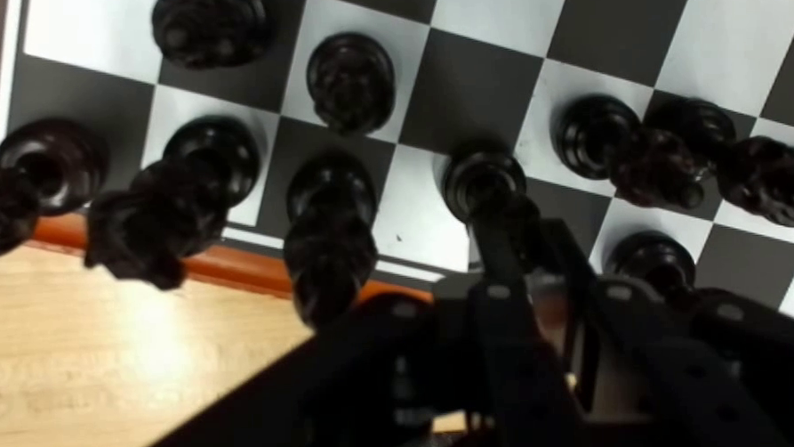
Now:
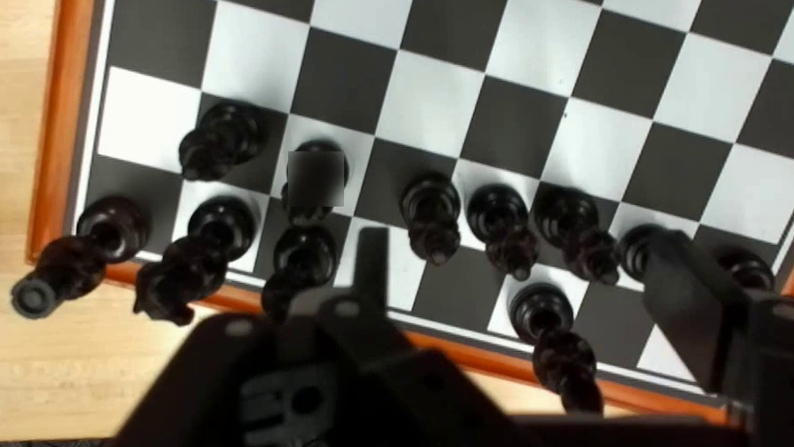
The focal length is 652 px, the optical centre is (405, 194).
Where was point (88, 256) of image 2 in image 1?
[8, 192]
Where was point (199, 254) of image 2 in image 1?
[188, 182]
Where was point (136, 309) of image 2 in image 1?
[89, 263]
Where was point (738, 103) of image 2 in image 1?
out of view
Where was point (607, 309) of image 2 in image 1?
[730, 265]
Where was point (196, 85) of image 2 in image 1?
out of view
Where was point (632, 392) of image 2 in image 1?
hidden
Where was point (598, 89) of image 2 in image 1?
out of view
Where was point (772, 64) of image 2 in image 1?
out of view
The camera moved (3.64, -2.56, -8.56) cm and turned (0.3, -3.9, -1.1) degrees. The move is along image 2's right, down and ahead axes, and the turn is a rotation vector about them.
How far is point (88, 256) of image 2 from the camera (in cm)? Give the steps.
Same point in image 1: (8, 192)
Lens distortion: small
Without the rotation = (8, 192) rotated by (-0.3, 3.9, 1.1) degrees = (67, 189)
Disparity in y = 189 - 256 = -67 px
Pixels from centre = 189 - 194 = -5 px
Depth = (focal length * move down - pixels from centre * move ahead) / disparity = (652 * (-2.56) - (-5) * (-8.56)) / (-67) = (-1669.12 - 42.8) / (-67) = -1711.92 / (-67) = 25.6 cm
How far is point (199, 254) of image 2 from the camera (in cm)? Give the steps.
Same point in image 1: (188, 182)
Lens distortion: small
Without the rotation = (188, 182) rotated by (-0.3, 3.9, 1.1) degrees = (237, 182)
Disparity in y = 182 - 254 = -72 px
Pixels from centre = 182 - 194 = -12 px
Depth = (focal length * move down - pixels from centre * move ahead) / disparity = (652 * (-2.56) - (-12) * (-8.56)) / (-72) = (-1669.12 - 102.72) / (-72) = -1771.84 / (-72) = 24.6 cm
